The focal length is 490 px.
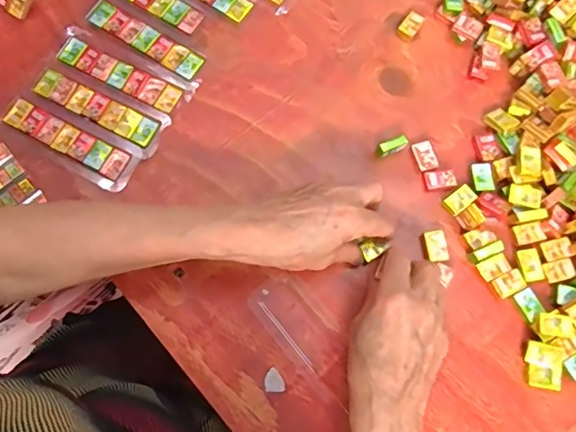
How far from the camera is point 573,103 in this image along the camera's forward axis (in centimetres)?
43.6

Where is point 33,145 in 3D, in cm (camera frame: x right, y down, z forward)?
(-22.8, -6.3, 42.3)

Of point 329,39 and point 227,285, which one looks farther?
point 329,39

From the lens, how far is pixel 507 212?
0.43 metres

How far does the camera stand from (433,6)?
0.50 meters

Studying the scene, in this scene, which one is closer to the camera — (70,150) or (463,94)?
(70,150)

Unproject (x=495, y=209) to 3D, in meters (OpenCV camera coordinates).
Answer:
(0.171, -0.006, 0.427)

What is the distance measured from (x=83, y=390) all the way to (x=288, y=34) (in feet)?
1.23

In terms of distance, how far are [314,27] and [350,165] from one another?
0.468 ft

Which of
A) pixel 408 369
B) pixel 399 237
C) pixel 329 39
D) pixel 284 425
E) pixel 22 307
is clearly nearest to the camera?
pixel 408 369

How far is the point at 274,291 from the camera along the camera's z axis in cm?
40.9

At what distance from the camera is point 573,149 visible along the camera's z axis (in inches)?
17.72

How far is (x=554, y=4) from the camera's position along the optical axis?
45.5cm

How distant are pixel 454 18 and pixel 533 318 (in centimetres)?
27.9

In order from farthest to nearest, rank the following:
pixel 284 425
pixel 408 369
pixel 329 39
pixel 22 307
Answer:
pixel 22 307
pixel 329 39
pixel 284 425
pixel 408 369

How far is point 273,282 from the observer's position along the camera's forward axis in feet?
1.34

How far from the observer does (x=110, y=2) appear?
1.524 ft

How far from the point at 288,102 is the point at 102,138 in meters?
0.17

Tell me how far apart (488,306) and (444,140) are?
0.490 ft

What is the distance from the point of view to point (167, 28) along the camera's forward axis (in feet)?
1.53

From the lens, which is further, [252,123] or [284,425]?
[252,123]

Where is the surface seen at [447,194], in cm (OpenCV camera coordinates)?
(13.6, -1.9, 44.1)

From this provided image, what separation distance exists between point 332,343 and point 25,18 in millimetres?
416
